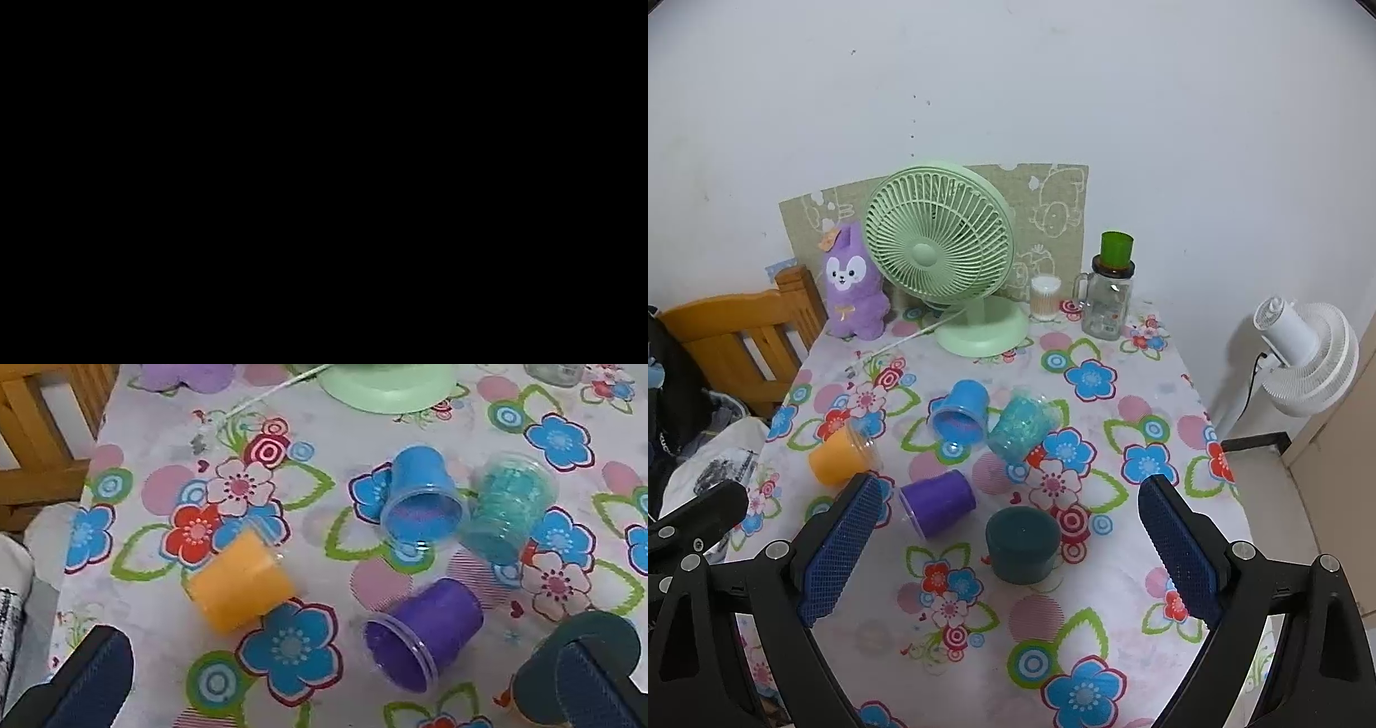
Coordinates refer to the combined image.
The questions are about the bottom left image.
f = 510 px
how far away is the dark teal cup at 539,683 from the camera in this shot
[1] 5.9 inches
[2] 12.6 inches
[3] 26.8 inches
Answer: 2
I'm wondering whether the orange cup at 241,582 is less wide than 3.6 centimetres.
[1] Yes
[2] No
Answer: 2
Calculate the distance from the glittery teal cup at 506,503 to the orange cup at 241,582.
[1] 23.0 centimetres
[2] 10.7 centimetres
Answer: 1
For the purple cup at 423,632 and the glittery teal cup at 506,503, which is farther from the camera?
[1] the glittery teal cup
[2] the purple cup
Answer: 1
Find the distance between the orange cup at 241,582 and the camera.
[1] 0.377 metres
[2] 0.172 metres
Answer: 1
